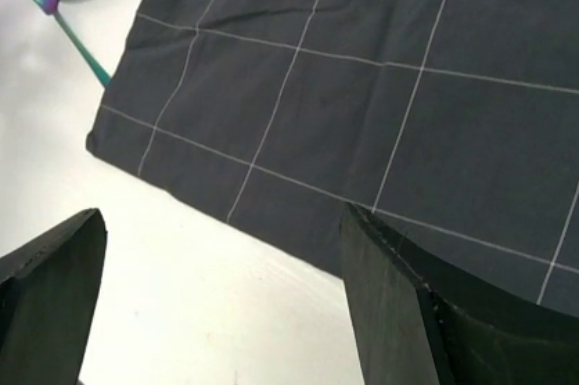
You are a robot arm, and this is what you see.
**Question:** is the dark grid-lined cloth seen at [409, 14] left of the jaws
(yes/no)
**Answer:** no

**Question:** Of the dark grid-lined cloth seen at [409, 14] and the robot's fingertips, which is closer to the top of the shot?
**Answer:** The dark grid-lined cloth seen at [409, 14] is closer to the top edge than the robot's fingertips.

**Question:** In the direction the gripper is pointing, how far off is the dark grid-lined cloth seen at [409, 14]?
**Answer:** Looks like 20.1 centimeters.

